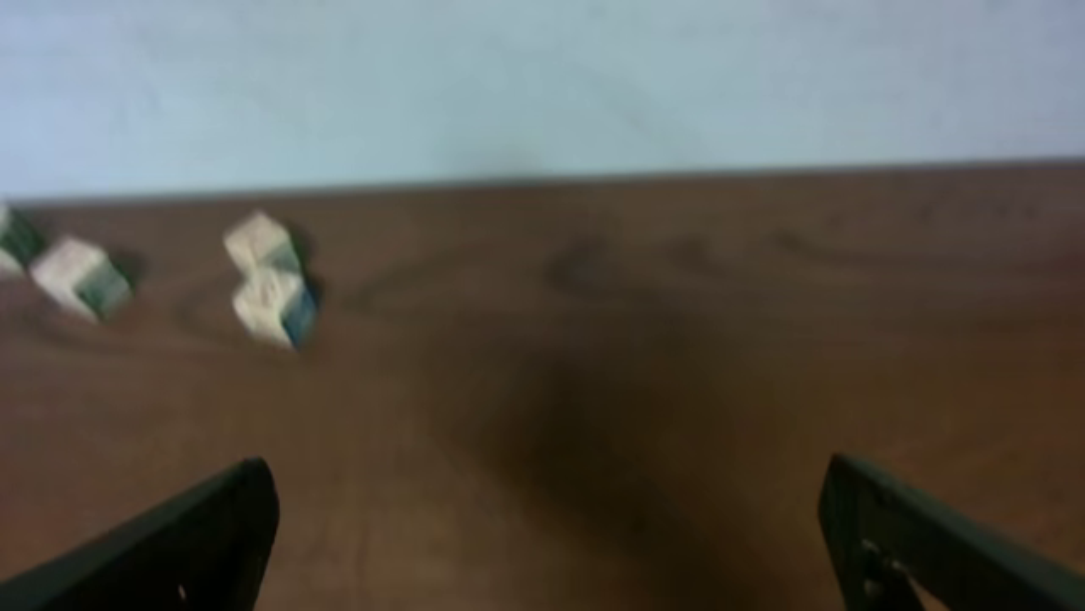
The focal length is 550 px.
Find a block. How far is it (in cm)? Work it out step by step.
Pixel: (73, 272)
Edges: (52, 248), (113, 310)
Span in pixels = √((113 - 52)² + (310 - 248)²) = 87 px
Actual span ≈ 5.1 cm
Distance = focal length · actual span / span in pixels = 550 · 5.1 / 87 = 32.2 cm
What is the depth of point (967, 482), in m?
0.301
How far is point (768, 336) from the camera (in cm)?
35.2
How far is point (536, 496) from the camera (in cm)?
29.0
